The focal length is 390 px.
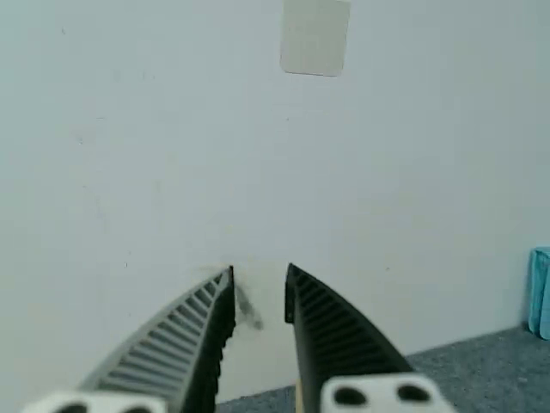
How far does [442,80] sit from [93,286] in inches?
14.09

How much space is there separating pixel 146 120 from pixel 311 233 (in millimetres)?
182

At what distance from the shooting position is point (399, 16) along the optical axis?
0.32 metres

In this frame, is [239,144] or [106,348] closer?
[239,144]

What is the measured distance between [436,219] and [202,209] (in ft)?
0.81

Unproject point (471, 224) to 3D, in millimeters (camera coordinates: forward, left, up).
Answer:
(435, -221, -20)

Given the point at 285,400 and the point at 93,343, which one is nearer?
the point at 93,343

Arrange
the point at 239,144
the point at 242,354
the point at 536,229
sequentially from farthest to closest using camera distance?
the point at 536,229
the point at 242,354
the point at 239,144

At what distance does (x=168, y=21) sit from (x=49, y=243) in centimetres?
19.5

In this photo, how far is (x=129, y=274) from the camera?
0.34m

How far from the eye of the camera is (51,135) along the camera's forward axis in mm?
284

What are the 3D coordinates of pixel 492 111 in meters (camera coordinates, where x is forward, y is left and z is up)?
(0.382, -0.215, 0.093)

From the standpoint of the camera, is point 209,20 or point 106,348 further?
point 106,348

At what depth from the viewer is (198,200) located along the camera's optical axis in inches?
13.09

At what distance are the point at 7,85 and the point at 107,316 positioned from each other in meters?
0.20

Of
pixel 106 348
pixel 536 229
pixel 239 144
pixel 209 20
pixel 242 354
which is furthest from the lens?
pixel 536 229

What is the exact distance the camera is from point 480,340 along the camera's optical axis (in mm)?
511

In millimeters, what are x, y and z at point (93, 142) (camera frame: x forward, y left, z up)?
(293, 136, 48)

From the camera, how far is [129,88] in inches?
11.26

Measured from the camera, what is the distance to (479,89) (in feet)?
1.20

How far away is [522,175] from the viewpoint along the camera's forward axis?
1.407 ft

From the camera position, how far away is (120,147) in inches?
11.79

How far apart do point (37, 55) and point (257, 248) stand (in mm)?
228
